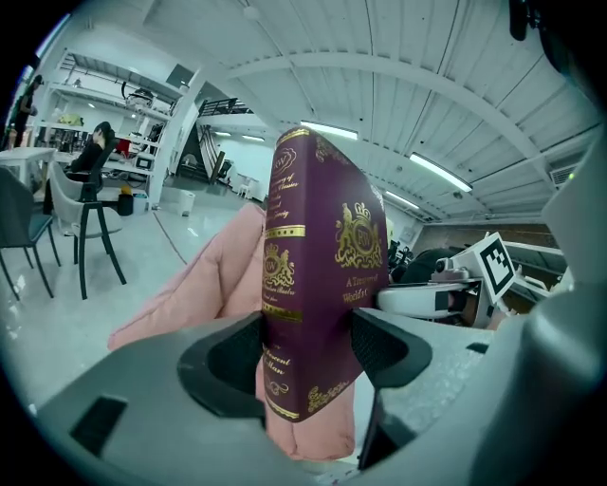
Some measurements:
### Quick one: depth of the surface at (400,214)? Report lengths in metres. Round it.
Roughly 4.7 metres.

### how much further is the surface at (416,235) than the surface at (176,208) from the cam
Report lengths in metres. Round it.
Roughly 2.5 metres.

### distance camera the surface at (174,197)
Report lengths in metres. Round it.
Roughly 2.2 metres.

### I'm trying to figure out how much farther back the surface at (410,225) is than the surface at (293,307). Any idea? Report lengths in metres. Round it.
Roughly 4.6 metres.

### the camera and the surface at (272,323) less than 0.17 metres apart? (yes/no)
Yes.

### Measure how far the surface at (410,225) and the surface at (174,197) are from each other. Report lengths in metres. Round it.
Roughly 7.0 metres.

